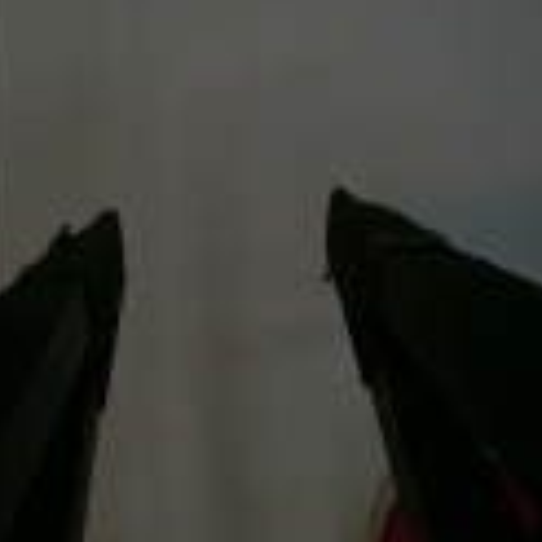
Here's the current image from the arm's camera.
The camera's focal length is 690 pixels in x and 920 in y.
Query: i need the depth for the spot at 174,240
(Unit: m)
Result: 0.253
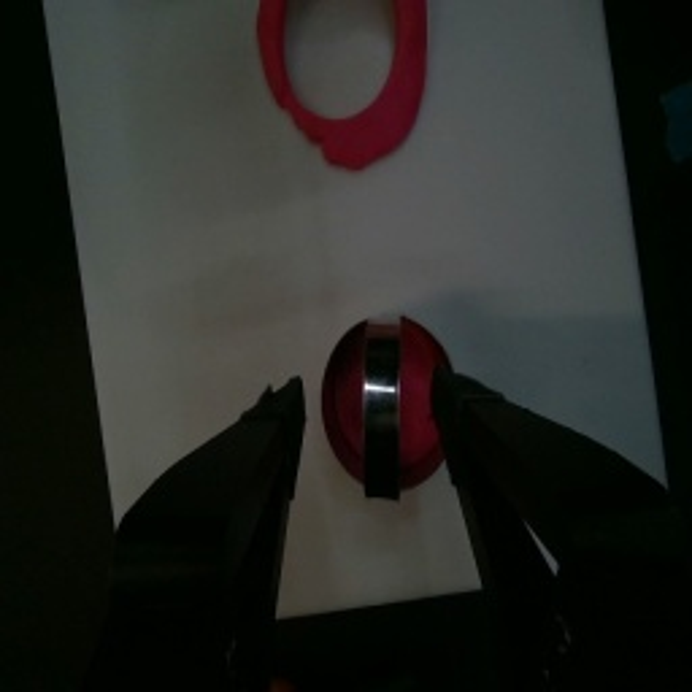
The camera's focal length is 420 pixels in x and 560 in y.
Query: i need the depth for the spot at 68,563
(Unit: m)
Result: 0.224
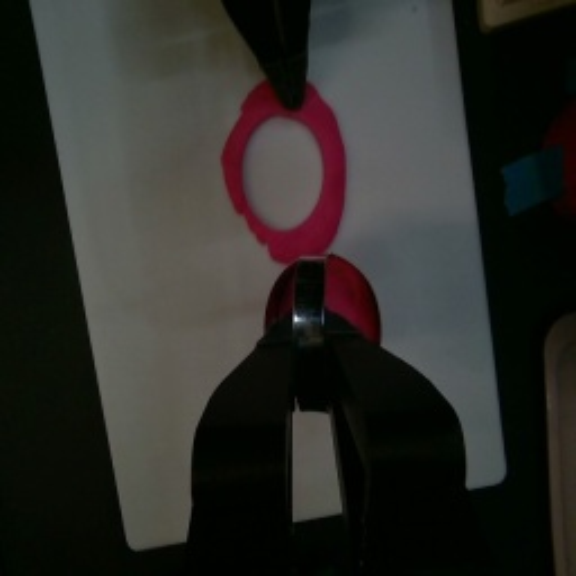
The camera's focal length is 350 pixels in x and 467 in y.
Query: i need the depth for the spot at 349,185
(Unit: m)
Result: 0.230
